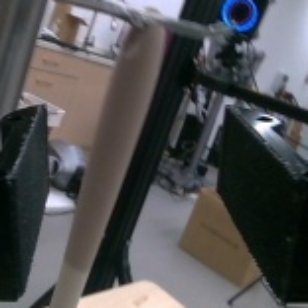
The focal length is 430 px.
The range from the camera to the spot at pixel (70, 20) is 3.278 m.
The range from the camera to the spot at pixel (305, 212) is 0.077 m.
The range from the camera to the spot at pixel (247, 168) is 0.096 m.
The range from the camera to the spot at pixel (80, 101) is 3.211 m.
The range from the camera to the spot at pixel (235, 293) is 2.328 m.
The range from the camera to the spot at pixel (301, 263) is 0.082 m.
